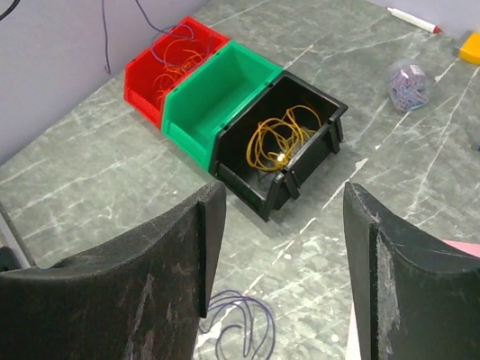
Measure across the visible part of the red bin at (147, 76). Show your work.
True size: about 18.4 cm
Opposite edges: (134, 108), (201, 23)
Size in the image = sqrt((201 - 134)^2 + (108 - 23)^2) = 108 px
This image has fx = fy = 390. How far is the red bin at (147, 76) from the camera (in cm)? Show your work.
Distance from the camera = focal length * true size / size in the image = 390 * 18.4 / 108 = 66.4 cm
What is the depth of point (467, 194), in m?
0.506
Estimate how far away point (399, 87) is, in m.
0.572
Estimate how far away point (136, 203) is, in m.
0.593
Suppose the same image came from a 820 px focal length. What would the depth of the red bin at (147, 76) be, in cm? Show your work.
Distance from the camera = focal length * true size / size in the image = 820 * 18.4 / 108 = 139.7 cm
